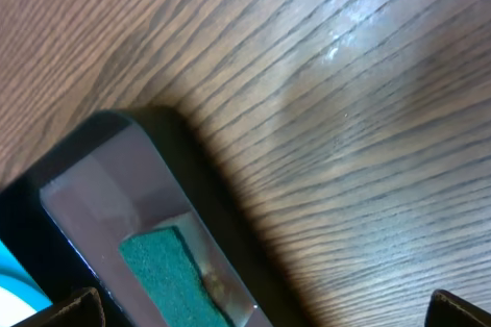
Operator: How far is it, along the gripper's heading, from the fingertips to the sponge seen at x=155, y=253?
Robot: 0.112 m.
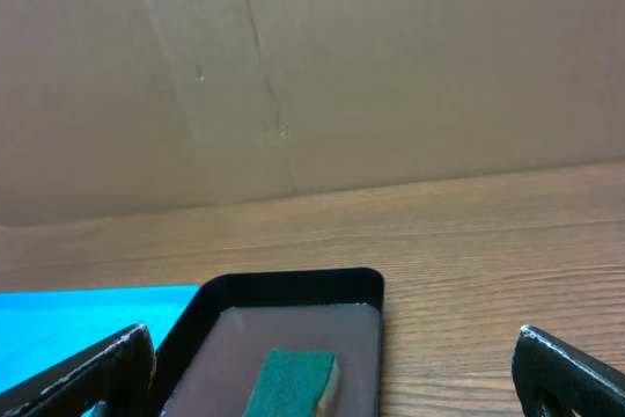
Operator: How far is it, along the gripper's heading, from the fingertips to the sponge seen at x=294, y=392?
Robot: 0.112 m.
